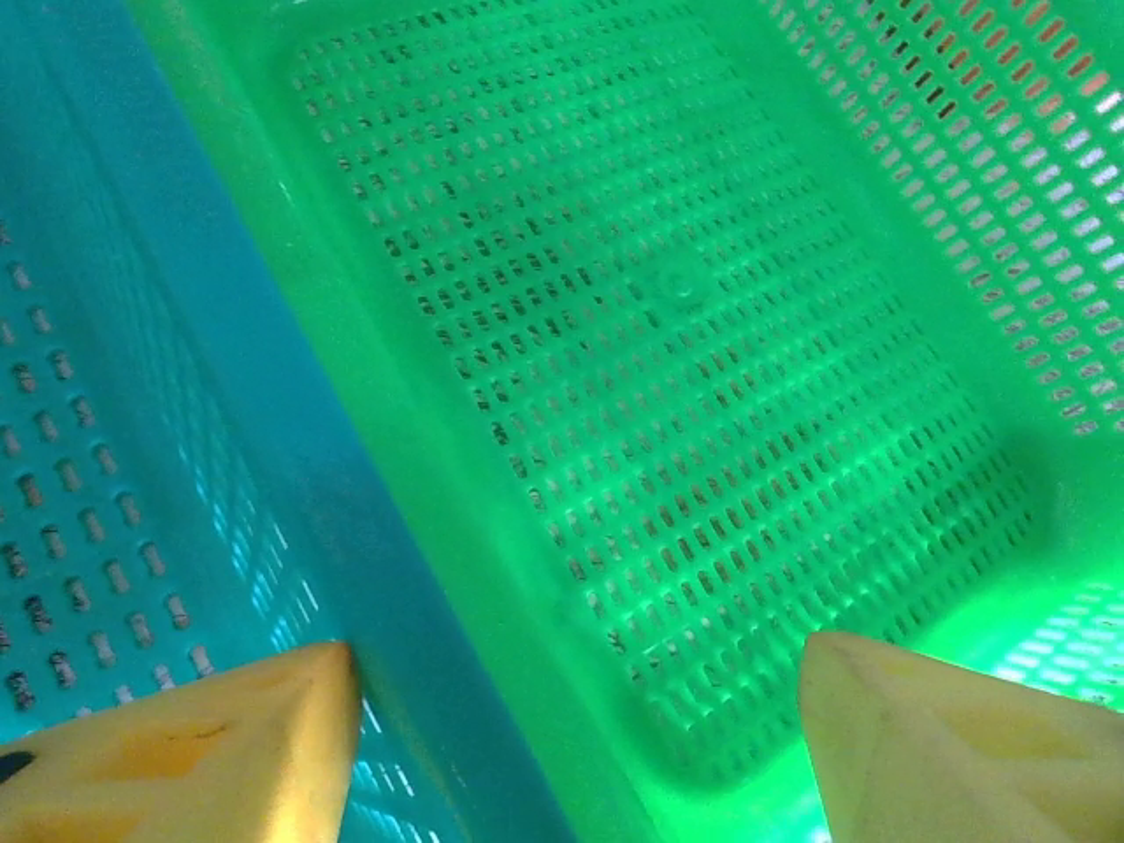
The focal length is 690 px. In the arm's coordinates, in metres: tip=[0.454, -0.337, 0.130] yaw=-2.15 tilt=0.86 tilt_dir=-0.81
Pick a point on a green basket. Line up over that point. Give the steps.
Green basket: at (703, 352)
Going straight down, the gripper lands at: (486, 685)
Gap right in the picture ≈ 0.071 m
Gap up in the picture ≈ 0.106 m
Picture right, in the arm's axes = (cos(yaw), sin(yaw)) = (cos(-2.15), sin(-2.15)) = (-0.547, -0.837)
Picture up, in the arm's axes = (-sin(yaw), cos(yaw)) = (0.837, -0.547)
Move = gap right × picture right + gap up × picture up = 0.071 × (-0.547, -0.837) + 0.106 × (0.837, -0.547) = (0.050, -0.117) m
Goal = tip + move = (0.454, -0.337) + (0.050, -0.117) = (0.504, -0.454) m
Distance to move = √(0.050² + (-0.117)²) = 0.127 m
Already lined up (within 0.02 m)? 0.127 ≥ 0.02, so no
